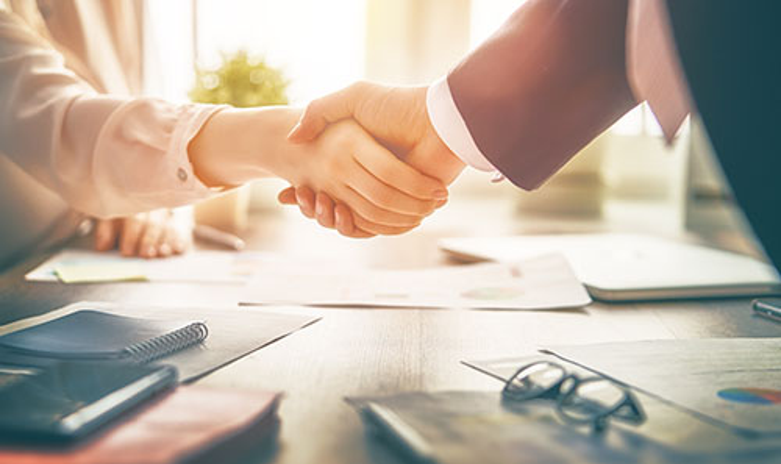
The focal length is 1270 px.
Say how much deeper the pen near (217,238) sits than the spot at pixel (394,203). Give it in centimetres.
36.3 centimeters

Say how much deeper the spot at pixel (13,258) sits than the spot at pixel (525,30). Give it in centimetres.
23.7 centimeters

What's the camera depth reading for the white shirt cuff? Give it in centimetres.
103.5 centimeters

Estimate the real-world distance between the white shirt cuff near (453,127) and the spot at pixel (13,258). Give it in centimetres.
46.5 centimeters

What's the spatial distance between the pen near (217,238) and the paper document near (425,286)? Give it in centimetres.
39.1 centimeters

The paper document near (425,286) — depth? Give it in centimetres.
111.8 centimeters

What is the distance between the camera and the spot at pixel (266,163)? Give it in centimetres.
110.1 centimeters

